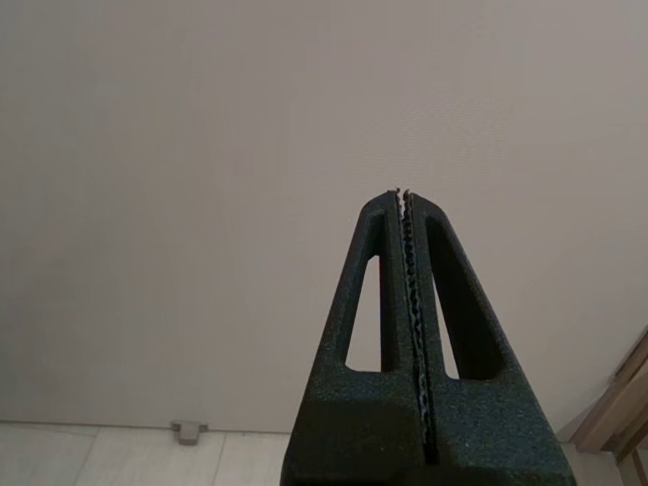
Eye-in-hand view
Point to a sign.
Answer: No sign in view.
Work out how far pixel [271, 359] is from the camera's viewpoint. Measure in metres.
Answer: 0.749 m.
